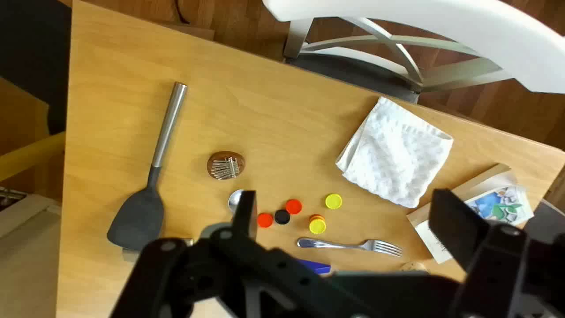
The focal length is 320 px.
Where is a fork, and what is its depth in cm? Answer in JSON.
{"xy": [368, 245], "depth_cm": 65.7}
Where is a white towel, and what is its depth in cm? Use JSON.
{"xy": [397, 153], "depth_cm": 56.4}
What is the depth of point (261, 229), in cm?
66.1
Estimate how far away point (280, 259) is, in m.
0.094
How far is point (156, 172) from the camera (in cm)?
60.9
